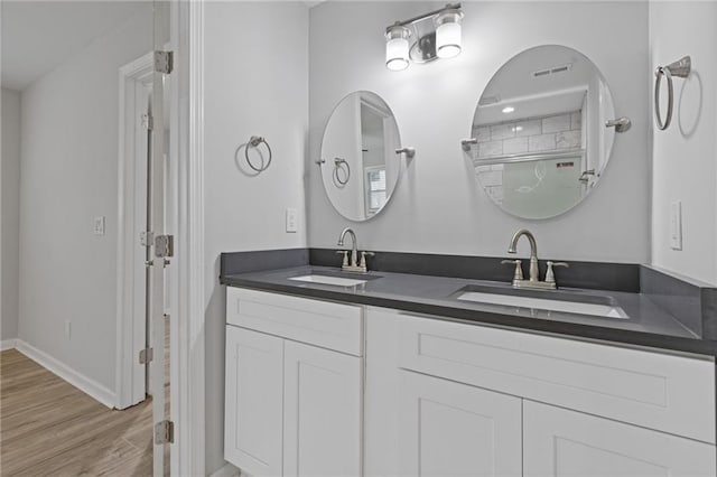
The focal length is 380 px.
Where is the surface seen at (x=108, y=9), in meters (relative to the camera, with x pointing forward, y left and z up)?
(2.25, 1.50, 1.37)

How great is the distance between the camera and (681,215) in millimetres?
1014

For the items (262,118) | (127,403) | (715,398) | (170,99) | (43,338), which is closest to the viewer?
(715,398)

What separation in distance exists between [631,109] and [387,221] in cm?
107

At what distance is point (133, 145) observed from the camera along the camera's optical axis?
2324 mm

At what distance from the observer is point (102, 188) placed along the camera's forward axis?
2480mm

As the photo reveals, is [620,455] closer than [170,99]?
Yes

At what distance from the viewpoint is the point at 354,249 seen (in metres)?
1.89

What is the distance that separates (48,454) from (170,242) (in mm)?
1312

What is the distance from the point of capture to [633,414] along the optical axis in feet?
2.68

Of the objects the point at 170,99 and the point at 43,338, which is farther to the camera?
the point at 43,338

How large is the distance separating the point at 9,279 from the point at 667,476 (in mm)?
4693

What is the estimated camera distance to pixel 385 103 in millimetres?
1899

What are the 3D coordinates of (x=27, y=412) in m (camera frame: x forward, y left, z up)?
(2.25, 1.98, -1.04)

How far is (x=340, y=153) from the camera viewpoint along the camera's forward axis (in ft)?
6.74

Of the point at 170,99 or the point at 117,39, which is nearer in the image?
the point at 170,99

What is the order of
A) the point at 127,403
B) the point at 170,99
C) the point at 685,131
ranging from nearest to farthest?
the point at 685,131 → the point at 170,99 → the point at 127,403

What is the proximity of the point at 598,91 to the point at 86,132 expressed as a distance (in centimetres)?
307

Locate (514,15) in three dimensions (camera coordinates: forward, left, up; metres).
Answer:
(1.57, -0.65, 0.93)

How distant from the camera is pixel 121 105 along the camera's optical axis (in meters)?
2.32

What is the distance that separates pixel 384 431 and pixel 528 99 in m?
1.38

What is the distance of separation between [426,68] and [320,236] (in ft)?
3.32

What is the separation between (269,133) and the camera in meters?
1.88
